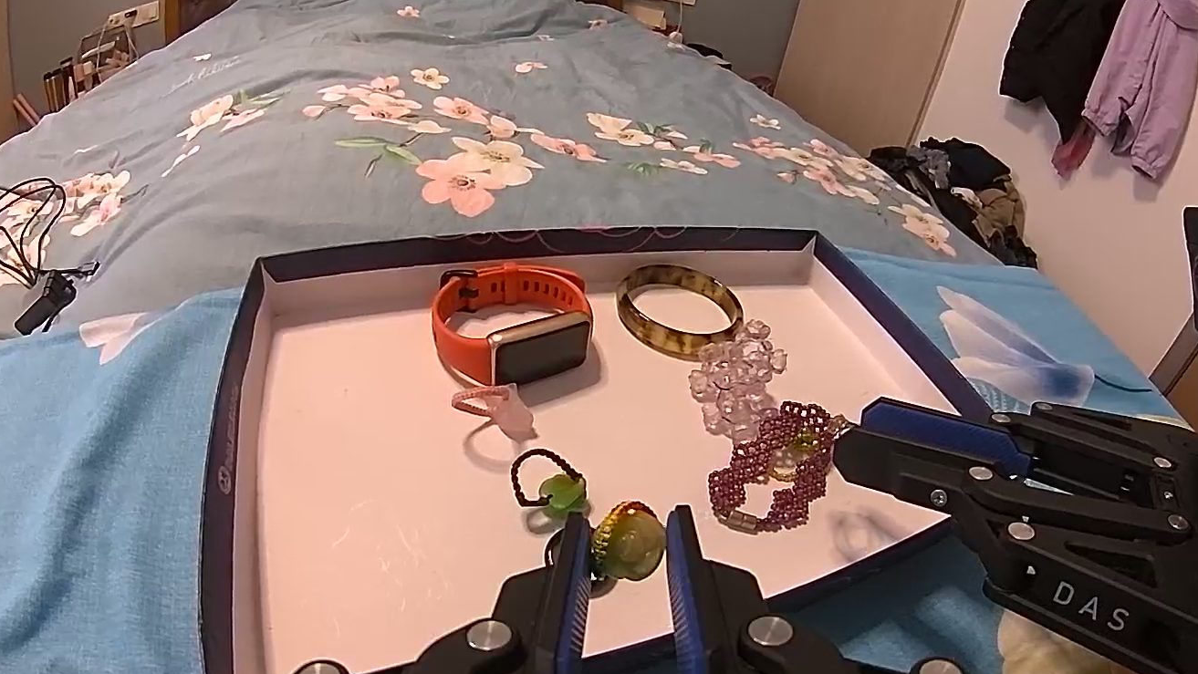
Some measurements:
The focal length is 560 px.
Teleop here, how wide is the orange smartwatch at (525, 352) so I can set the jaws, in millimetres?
Around 61 millimetres, I'd say.

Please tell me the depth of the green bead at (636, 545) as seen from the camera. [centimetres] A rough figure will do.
The depth is 12 centimetres.

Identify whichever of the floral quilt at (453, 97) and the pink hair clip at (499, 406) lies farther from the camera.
The floral quilt is further.

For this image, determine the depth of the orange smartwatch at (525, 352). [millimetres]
Roughly 205 millimetres.

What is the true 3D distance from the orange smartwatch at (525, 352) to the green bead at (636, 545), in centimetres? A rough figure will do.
Best guess: 10 centimetres.

